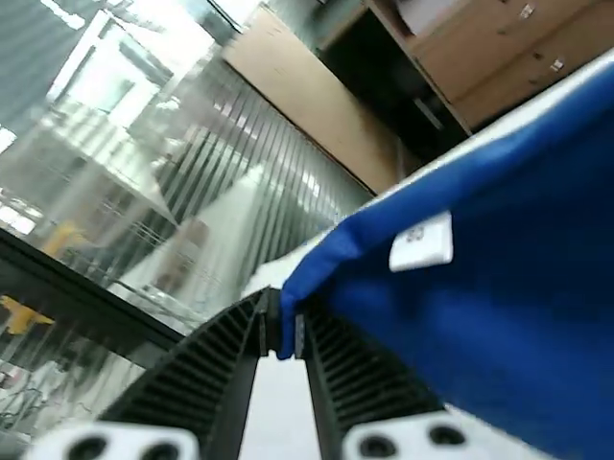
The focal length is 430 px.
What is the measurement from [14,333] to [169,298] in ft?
0.765

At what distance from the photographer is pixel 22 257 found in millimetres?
587

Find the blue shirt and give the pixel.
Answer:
(480, 317)

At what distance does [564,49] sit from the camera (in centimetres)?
121.1

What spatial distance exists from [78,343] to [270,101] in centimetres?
88.5

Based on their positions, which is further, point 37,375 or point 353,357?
point 37,375

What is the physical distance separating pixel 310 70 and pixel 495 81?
0.592 meters

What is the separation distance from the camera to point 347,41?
1.825 metres

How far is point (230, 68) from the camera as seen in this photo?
4.031 feet

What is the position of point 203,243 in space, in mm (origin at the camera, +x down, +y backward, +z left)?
(29, -882, 210)

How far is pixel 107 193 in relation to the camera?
76.9 cm

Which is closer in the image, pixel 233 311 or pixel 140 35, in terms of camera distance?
pixel 233 311

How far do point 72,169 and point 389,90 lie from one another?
1.520 m

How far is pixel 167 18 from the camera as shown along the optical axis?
44.42 inches

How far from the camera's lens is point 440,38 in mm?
1224

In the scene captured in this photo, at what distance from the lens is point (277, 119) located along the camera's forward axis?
129.1 centimetres

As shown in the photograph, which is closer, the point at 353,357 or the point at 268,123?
the point at 353,357

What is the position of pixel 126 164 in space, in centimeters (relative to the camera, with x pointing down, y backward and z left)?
(-12.4, -82.5, 34.3)
